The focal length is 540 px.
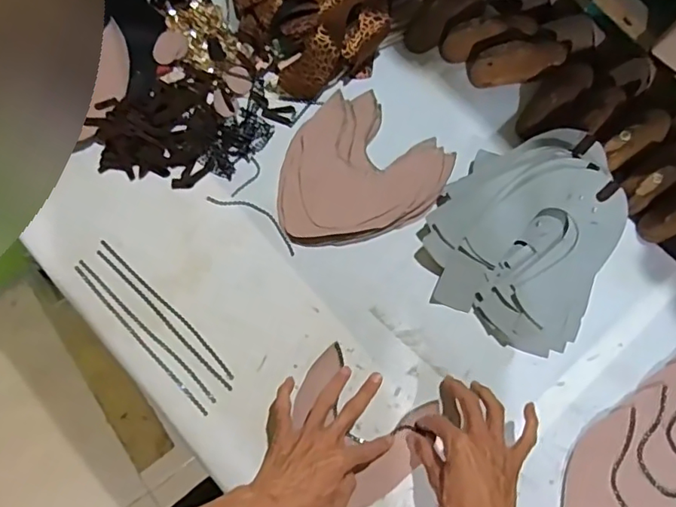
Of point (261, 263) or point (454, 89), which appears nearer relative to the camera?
point (261, 263)

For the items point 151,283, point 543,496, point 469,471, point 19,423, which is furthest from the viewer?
point 19,423

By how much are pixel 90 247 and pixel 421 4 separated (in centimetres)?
53.5

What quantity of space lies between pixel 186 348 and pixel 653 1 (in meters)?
0.986

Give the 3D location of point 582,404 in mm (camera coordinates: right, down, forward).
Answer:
(281, 174, 618)

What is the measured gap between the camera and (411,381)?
2.056ft

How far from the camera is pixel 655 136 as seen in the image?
27.29 inches

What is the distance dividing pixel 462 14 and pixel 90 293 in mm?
604

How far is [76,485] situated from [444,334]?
113.3 cm

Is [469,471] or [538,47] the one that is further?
[538,47]

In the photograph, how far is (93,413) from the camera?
1361mm

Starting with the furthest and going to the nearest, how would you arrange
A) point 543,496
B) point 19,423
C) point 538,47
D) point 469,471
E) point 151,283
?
point 19,423
point 538,47
point 151,283
point 543,496
point 469,471

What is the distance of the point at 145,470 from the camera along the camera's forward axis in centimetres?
133.0

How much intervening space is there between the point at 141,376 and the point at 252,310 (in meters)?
0.147

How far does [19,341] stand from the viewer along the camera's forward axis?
1400 mm

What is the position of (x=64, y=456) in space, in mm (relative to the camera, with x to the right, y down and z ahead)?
(-680, 504, 1355)

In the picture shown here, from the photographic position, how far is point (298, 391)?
0.615 meters

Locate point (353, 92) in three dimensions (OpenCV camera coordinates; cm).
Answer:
(2.0, -21.4, 71.8)

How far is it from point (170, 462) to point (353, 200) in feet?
3.229

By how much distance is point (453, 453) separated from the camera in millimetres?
517

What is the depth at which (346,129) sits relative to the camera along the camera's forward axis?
706 millimetres

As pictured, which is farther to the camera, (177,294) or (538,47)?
(538,47)

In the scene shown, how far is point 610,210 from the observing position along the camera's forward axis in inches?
23.12
